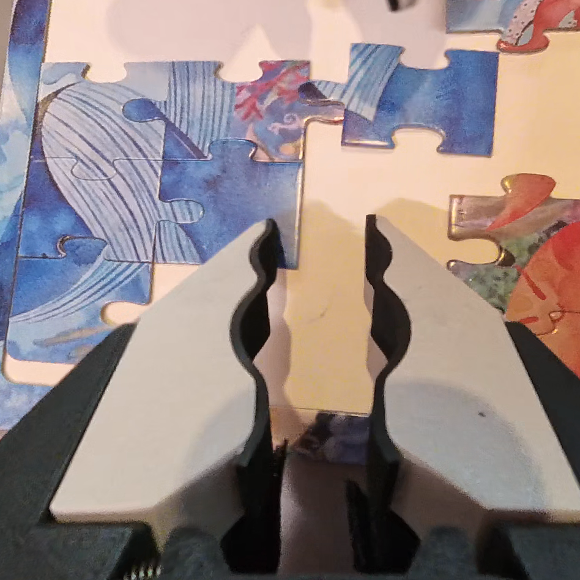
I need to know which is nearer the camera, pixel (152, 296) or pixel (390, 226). Pixel (390, 226)
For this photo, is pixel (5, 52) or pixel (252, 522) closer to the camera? Pixel (252, 522)
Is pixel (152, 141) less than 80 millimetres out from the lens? No
